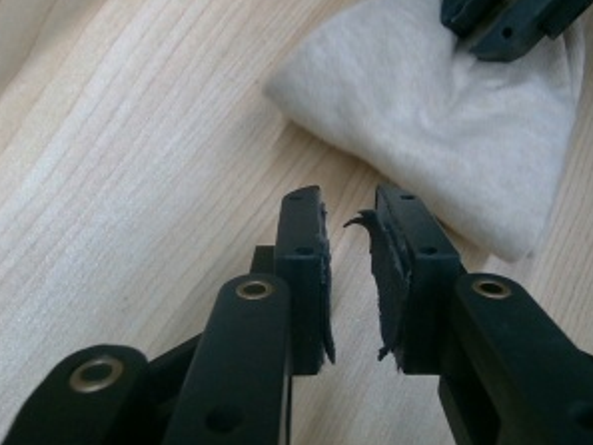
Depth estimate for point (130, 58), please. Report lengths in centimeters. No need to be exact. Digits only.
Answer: 15
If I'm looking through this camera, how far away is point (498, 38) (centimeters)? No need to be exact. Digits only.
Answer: 13
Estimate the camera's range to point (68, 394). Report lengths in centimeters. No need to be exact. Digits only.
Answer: 6
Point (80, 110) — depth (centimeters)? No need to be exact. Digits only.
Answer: 14
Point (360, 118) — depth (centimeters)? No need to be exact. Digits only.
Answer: 12
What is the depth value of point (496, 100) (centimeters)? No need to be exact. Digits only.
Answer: 12
